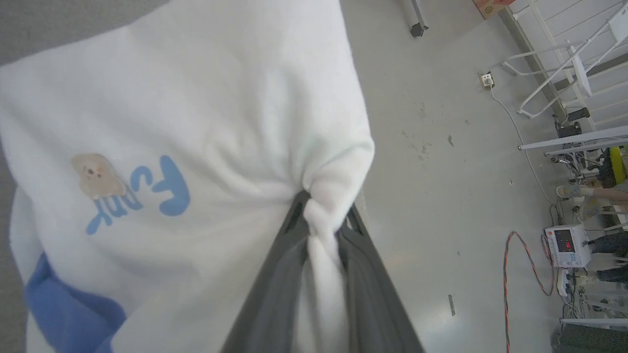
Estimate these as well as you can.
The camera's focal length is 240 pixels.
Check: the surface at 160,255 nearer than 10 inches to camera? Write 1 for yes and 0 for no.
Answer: 1
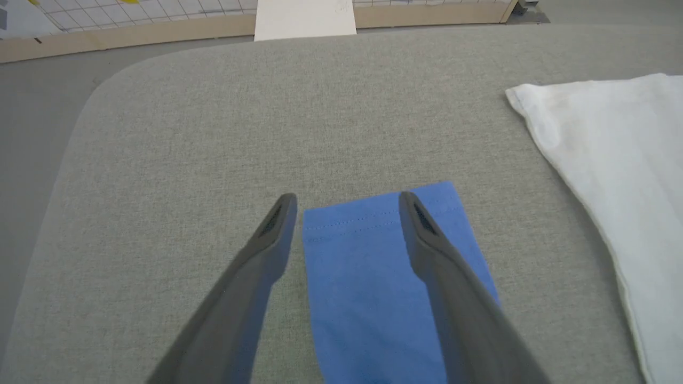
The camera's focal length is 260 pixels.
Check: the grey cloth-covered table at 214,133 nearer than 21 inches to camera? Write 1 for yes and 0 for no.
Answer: 1
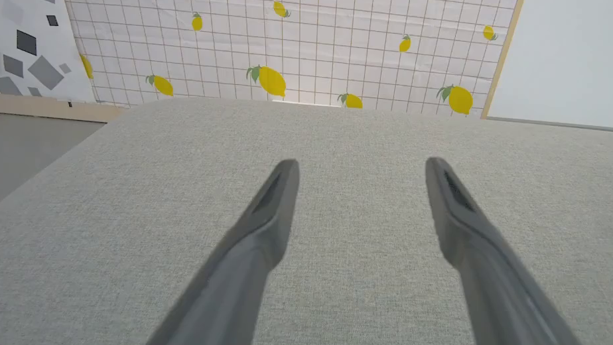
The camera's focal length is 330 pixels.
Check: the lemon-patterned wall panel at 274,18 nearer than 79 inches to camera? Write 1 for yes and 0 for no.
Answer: 1
